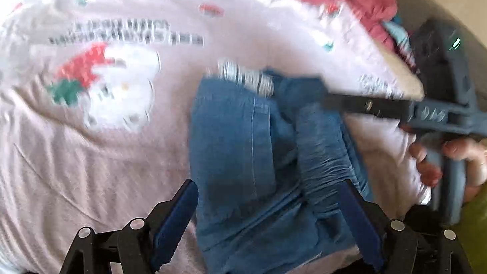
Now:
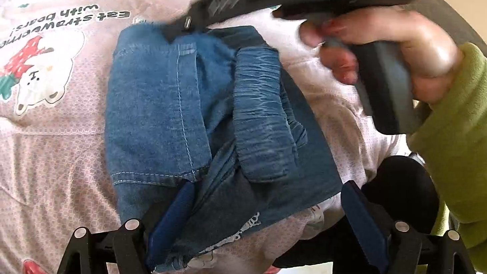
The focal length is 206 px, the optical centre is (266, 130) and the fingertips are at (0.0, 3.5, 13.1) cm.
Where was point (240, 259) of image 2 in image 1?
out of view
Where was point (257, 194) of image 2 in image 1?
[319, 228]
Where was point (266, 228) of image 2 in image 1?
[318, 259]
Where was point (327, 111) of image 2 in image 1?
[374, 164]
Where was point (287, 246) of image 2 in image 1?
[327, 273]
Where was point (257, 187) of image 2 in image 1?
[319, 222]
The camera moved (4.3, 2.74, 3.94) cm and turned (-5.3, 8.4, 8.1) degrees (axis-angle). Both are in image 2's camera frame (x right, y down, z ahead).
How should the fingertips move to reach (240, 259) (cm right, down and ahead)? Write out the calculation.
In image 1: out of view, so can't triangulate
Depth ≈ 13.8 cm
Right of the camera ≈ -2.1 cm
Down from the camera ≈ 10.1 cm
Offset = (right, down, depth) − fingertips = (-2.1, 10.1, 13.8) − (0.0, 3.5, 13.1) = (-2.1, 6.6, 0.7) cm
Would closing now pinch that exact spot? no
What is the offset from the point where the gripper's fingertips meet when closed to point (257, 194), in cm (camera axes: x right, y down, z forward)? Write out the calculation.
In image 1: (319, 228)
Lens distortion: too large to triangulate
Depth ≈ 12.3 cm
Right of the camera ≈ -0.6 cm
Down from the camera ≈ 4.0 cm
Offset = (right, down, depth) − fingertips = (-0.6, 4.0, 12.3) − (0.0, 3.5, 13.1) = (-0.6, 0.5, -0.8) cm
Would closing now pinch that exact spot? yes
